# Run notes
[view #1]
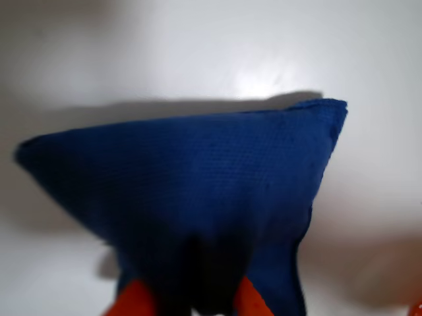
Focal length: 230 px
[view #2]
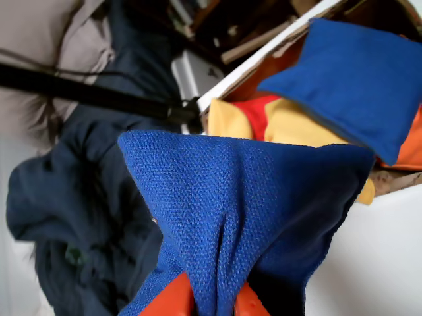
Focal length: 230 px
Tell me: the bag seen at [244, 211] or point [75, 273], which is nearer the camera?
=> The bag seen at [244, 211].
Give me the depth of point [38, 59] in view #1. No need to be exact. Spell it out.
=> Eight centimetres.
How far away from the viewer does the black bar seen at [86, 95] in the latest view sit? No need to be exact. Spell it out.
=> Twenty-six centimetres.
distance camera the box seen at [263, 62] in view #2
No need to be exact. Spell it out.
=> Twenty-three centimetres.
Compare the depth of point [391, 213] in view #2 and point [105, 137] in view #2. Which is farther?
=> Point [105, 137] in view #2.
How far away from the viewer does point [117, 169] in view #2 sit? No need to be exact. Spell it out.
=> Fifty-five centimetres.
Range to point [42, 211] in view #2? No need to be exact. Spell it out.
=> Fifty-nine centimetres.
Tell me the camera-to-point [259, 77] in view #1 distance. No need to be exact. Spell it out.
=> Nine centimetres.
